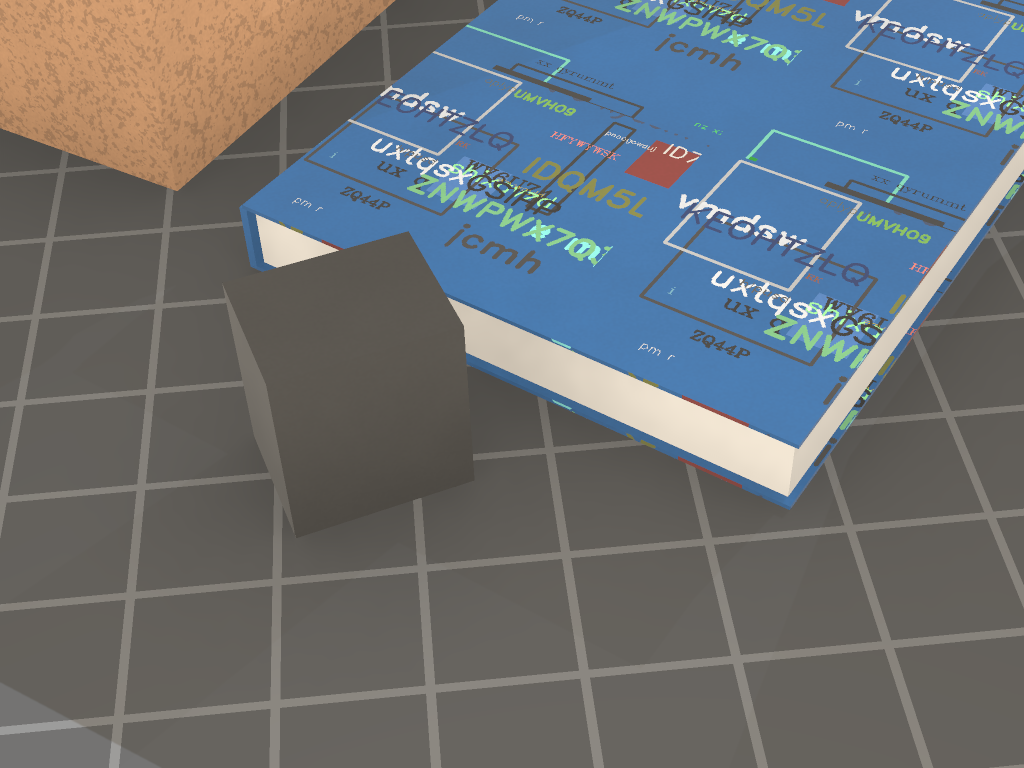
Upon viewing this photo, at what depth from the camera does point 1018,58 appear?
37.2cm

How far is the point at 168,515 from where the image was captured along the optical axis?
0.988ft

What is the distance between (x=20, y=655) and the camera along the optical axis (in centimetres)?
27.9

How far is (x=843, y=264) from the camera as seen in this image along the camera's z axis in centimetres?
32.0

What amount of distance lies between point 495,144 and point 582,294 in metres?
0.055

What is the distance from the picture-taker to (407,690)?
10.67 inches

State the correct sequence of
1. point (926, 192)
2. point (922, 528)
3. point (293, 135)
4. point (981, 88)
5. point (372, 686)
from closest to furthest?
point (372, 686) < point (922, 528) < point (926, 192) < point (981, 88) < point (293, 135)

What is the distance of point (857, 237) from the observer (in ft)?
1.071

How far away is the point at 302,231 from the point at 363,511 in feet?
0.224

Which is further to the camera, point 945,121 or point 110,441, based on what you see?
point 945,121

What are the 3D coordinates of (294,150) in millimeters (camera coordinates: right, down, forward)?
(-53, -57, 384)

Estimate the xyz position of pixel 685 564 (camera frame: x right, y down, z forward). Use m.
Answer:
(0.032, 0.033, 0.289)

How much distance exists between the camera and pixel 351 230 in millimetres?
333

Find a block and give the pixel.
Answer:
(353, 381)

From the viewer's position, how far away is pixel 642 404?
1.006 ft

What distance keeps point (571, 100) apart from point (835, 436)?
106 mm

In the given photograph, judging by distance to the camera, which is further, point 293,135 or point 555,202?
point 293,135

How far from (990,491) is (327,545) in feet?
0.414
